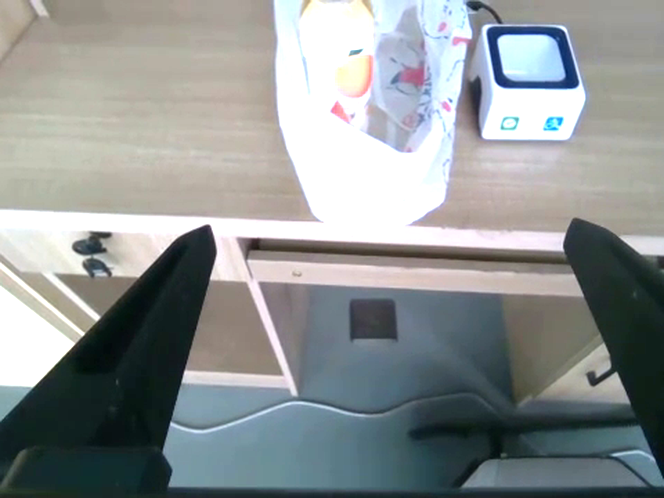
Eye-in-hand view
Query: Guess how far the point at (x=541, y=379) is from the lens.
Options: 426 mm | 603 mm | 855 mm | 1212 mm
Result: 855 mm
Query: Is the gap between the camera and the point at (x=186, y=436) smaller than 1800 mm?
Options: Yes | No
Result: Yes
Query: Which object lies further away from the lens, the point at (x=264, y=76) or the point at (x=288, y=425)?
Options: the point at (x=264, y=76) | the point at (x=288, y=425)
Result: the point at (x=288, y=425)
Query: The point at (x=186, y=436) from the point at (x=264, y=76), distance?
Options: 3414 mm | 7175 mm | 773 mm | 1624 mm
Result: 773 mm
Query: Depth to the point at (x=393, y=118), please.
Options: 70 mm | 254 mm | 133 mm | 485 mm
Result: 485 mm
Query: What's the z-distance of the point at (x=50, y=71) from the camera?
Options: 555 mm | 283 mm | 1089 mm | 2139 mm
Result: 555 mm
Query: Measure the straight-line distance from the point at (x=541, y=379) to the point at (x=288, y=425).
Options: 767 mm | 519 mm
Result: 519 mm
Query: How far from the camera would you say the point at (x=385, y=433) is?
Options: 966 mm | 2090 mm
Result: 966 mm
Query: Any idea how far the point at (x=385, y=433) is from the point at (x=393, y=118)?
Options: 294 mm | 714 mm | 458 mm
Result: 714 mm
